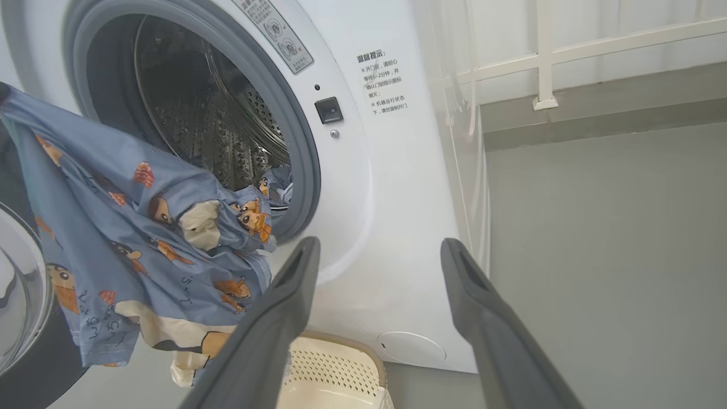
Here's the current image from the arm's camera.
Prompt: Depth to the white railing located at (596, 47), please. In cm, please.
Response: 90.8 cm

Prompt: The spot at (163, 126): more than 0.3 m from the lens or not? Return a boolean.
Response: true

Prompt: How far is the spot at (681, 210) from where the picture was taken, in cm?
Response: 59.4 cm

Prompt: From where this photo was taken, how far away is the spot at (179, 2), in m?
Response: 0.271 m

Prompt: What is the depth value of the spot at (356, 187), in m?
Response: 0.332 m

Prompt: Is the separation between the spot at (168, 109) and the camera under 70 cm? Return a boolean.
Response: true

